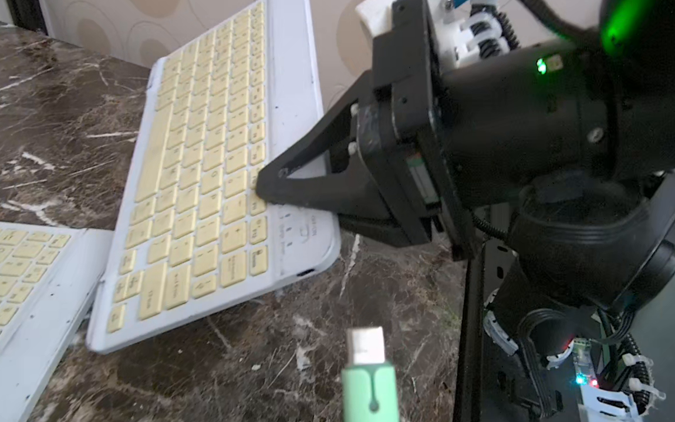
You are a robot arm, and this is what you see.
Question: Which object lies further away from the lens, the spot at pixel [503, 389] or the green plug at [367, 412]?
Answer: The spot at pixel [503, 389].

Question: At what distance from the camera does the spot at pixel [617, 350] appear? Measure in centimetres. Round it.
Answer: 30 centimetres.

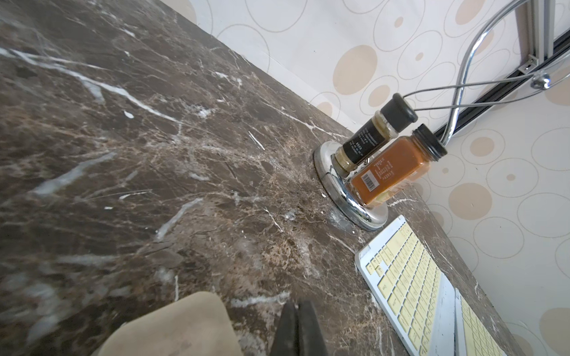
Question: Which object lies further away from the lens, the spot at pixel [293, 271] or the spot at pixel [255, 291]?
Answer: The spot at pixel [293, 271].

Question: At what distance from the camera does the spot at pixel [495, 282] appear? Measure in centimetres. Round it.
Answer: 57 centimetres.

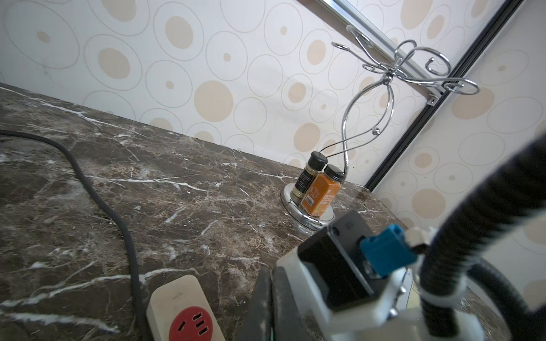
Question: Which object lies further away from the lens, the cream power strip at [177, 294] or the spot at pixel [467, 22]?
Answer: The spot at pixel [467, 22].

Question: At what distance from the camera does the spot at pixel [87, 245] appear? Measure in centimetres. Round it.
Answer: 21 centimetres.

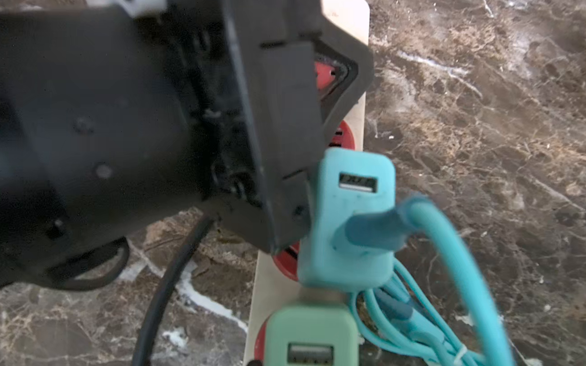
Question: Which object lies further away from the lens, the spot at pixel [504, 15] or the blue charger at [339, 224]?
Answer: The spot at pixel [504, 15].

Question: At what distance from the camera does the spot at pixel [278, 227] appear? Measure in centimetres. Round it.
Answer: 7 centimetres.

